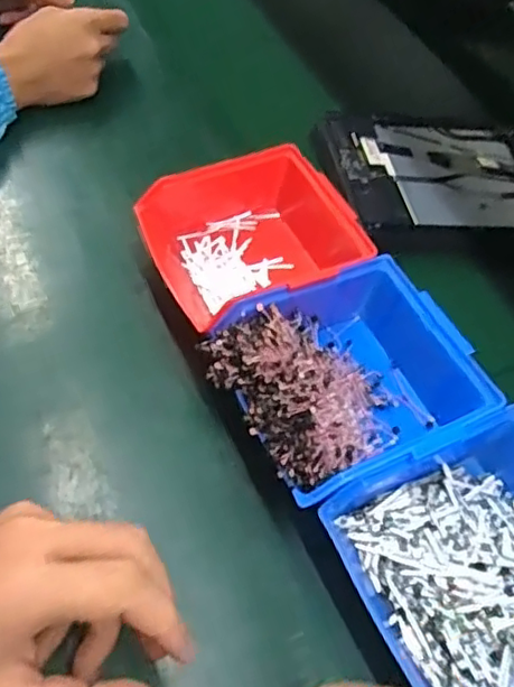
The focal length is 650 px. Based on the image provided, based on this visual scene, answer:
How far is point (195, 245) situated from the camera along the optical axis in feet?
1.622

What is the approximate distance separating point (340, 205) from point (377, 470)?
7.88 inches

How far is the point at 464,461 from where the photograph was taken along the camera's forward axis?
17.57 inches

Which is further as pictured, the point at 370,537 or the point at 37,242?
the point at 37,242

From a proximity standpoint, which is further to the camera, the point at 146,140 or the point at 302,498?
the point at 146,140

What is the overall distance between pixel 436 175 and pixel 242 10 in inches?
12.87

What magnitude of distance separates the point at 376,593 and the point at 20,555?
0.648 ft

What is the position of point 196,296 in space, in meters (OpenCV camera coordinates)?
(-0.046, -0.037, 0.479)

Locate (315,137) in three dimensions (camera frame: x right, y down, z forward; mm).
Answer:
(56, -203, 618)

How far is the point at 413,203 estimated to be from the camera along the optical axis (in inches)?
21.86

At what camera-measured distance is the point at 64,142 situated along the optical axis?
55.3cm

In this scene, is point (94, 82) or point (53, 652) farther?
point (94, 82)

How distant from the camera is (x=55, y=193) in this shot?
507mm

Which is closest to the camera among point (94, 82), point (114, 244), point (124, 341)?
point (124, 341)

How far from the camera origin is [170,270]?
482 mm

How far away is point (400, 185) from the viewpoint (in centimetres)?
56.6

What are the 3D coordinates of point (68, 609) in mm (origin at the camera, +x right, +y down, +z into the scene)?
(-74, 100, 262)

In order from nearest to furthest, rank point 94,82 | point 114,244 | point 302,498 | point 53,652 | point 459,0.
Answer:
1. point 53,652
2. point 302,498
3. point 114,244
4. point 94,82
5. point 459,0

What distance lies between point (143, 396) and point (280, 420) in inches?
3.79

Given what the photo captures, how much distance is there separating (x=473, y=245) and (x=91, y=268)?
33.2 cm

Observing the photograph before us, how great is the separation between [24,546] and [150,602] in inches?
2.27

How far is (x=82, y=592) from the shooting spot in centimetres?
26.5

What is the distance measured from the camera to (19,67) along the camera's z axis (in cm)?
50.8
